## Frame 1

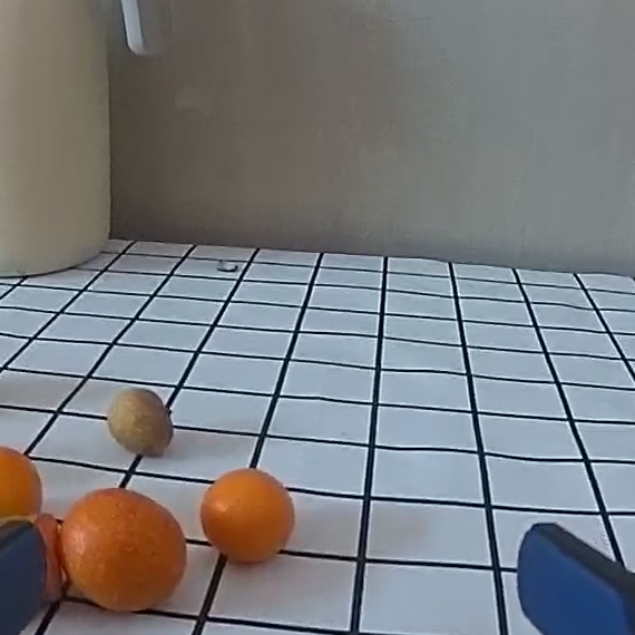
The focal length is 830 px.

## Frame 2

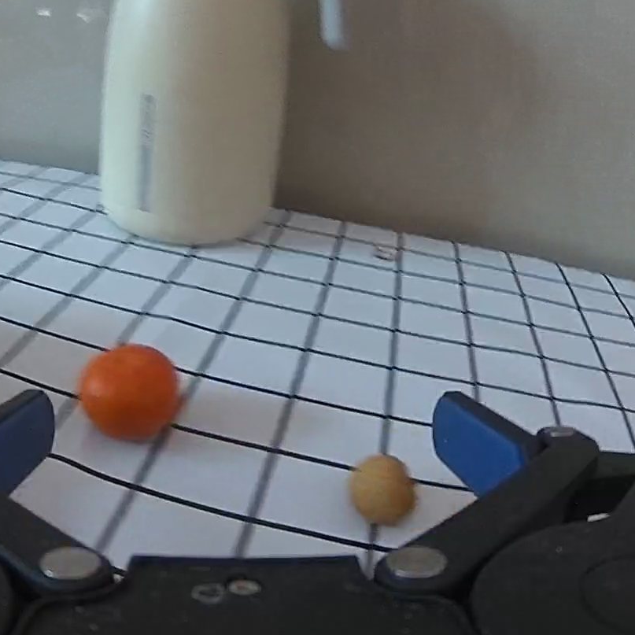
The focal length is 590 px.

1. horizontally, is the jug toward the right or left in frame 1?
left
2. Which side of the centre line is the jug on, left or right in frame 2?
left
